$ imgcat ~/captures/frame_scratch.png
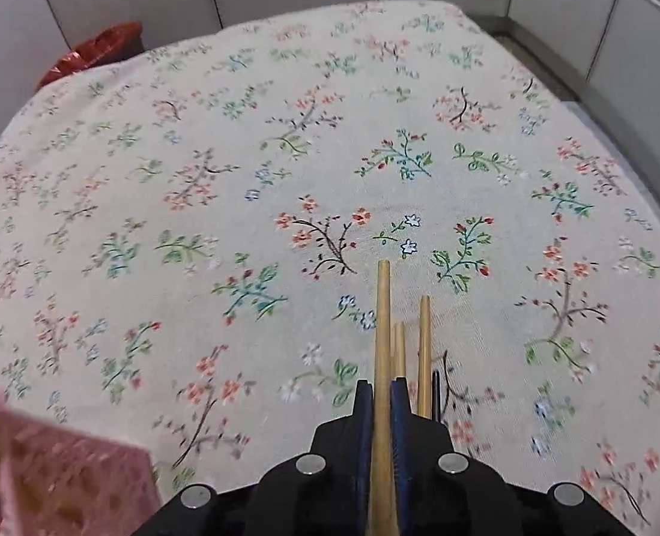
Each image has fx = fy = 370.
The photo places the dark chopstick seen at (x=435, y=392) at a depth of 15.5 cm.
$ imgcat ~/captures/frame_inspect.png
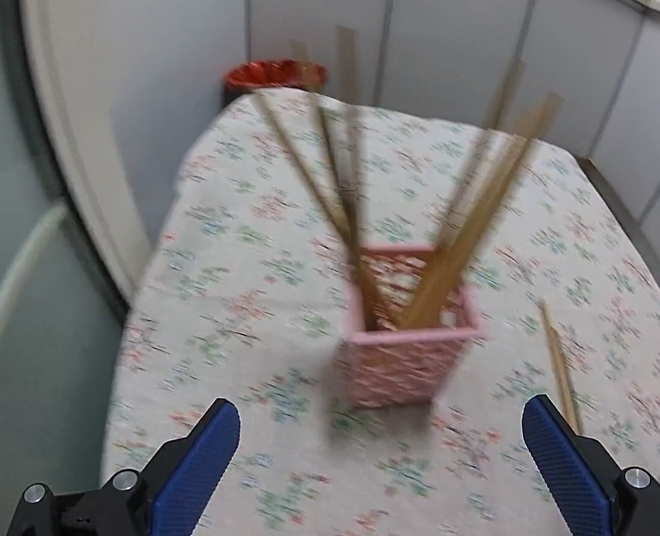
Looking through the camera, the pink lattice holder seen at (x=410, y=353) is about 20.4 cm away.
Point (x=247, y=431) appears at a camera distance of 24.9 cm.
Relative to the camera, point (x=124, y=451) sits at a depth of 22.6 cm.
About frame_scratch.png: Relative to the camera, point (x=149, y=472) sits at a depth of 15.2 cm.
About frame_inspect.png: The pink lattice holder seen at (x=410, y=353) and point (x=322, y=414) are 9.6 cm apart.
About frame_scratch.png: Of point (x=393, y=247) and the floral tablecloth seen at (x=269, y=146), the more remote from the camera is the floral tablecloth seen at (x=269, y=146).
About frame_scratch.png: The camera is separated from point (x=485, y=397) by 15.1 cm.
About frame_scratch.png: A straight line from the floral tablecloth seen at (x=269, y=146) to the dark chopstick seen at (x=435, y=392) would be 19.3 cm long.
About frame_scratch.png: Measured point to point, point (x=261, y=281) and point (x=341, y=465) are 13.5 cm apart.
